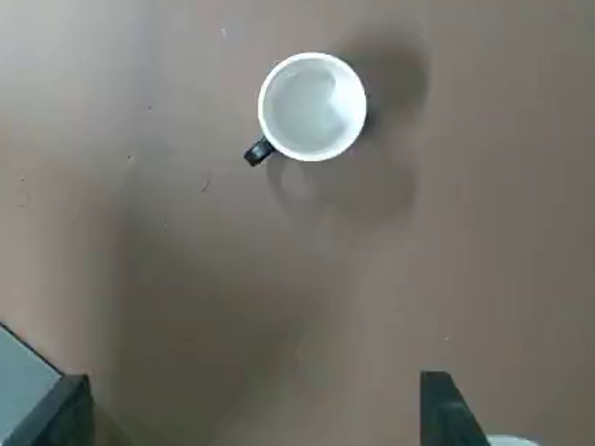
In your own frame, how far and which ways do you need to move to touch the mug at (314,105) in inches? Round it. Use a full sentence.
The hand-frame displacement from the fingertips to the mug at (314,105) is 1 inch to the right, 3 inches up and 17 inches forward.

